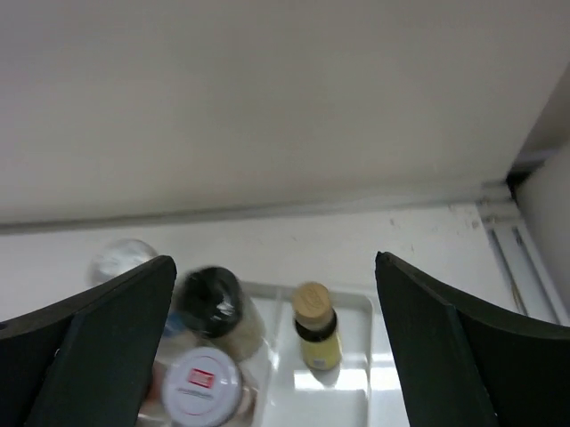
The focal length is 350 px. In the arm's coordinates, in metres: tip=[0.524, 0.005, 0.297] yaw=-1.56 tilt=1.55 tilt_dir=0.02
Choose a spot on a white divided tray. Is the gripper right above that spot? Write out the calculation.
White divided tray: pixel (357, 395)
Going straight down, the gripper lands at: (314, 396)
Gap right in the image: about 0.043 m
Gap up in the image: about 0.001 m
Image right, in the arm's axes = (cos(yaw), sin(yaw)) = (cos(-1.56), sin(-1.56)) = (0.011, -1.000)
Image up, in the arm's axes = (-sin(yaw), cos(yaw)) = (1.000, 0.011)
Move = gap right * image right + gap up * image up = 0.043 * (0.011, -1.000) + 0.001 * (1.000, 0.011) = (0.001, -0.043) m
Target = tip + move = (0.524, 0.005) + (0.001, -0.043) = (0.525, -0.038) m
Length of the move = sqrt(0.001^2 + (-0.043)^2) = 0.043 m
Lined up (within 0.02 m)? 0.043 >= 0.02, so no
